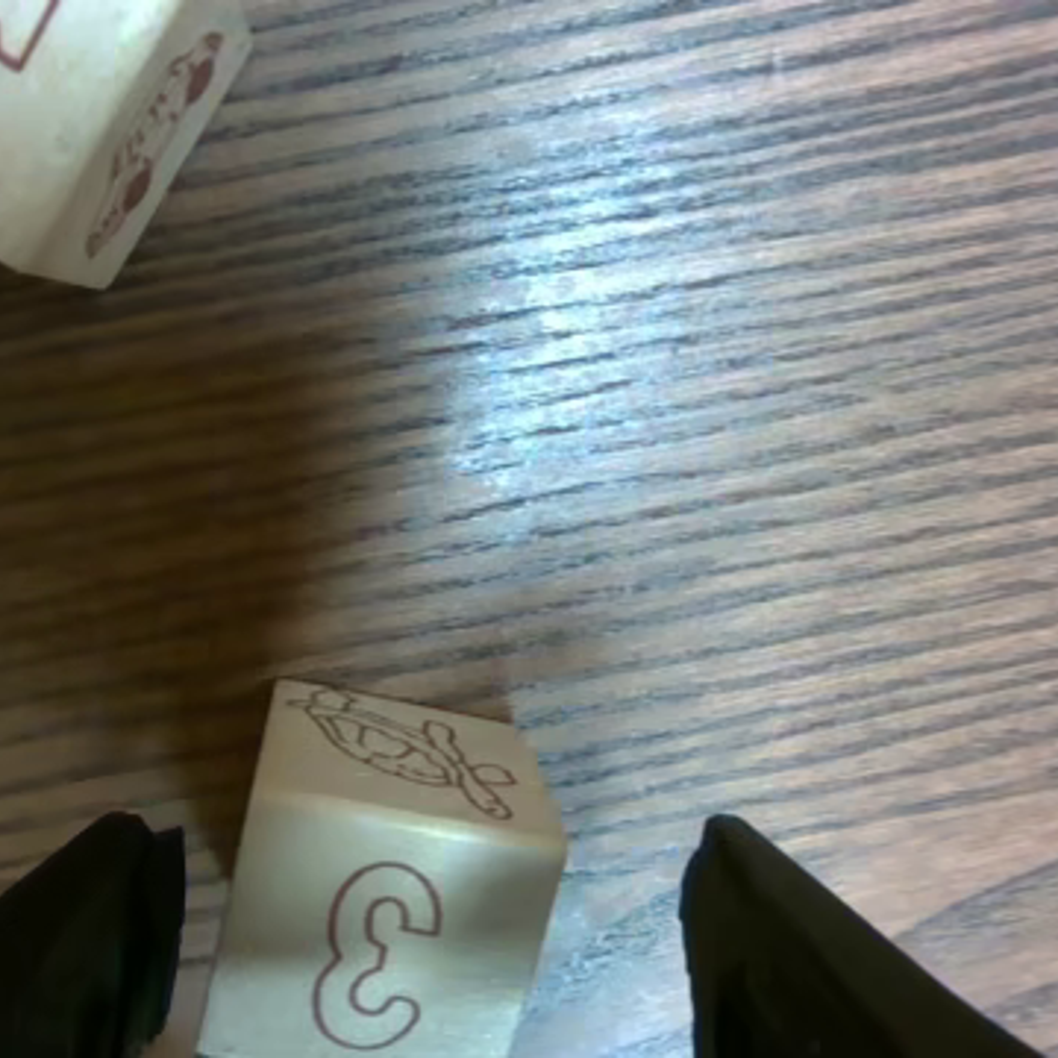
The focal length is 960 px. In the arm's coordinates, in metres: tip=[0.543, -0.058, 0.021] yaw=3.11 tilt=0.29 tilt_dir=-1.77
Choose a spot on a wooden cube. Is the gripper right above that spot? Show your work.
Wooden cube: pixel (401, 868)
Where the gripper would land: (390, 868)
Error right in the image: about 0.001 m
Error up in the image: about 0.004 m
Image right, in the arm's axes = (cos(yaw), sin(yaw)) = (cos(3.11), sin(3.11)) = (-1.000, 0.032)
Image up, in the arm's axes = (-sin(yaw), cos(yaw)) = (-0.032, -1.000)
Move = error right * image right + error up * image up = 0.001 * (-1.000, 0.032) + 0.004 * (-0.032, -1.000) = (-0.001, -0.004) m
New position = tip + move = (0.543, -0.058) + (-0.001, -0.004) = (0.542, -0.062) m
Length of the move = sqrt((-0.001)^2 + (-0.004)^2) = 0.004 m
Lined up (within 0.02 m)? 0.004 < 0.02, so yes
